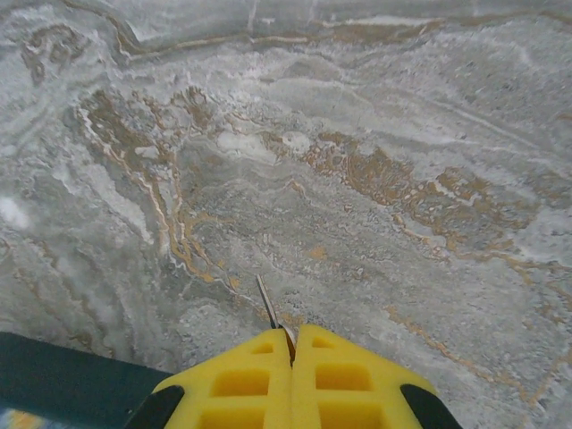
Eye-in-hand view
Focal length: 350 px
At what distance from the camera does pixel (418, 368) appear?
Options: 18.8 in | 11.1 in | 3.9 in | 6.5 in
6.5 in
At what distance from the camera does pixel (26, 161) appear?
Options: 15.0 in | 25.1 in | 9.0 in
9.0 in
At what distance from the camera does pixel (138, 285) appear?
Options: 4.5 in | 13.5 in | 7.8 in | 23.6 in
7.8 in
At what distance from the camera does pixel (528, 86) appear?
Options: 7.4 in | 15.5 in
7.4 in
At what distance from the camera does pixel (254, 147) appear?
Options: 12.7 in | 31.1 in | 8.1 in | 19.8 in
8.1 in
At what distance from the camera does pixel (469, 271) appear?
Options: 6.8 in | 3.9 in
6.8 in
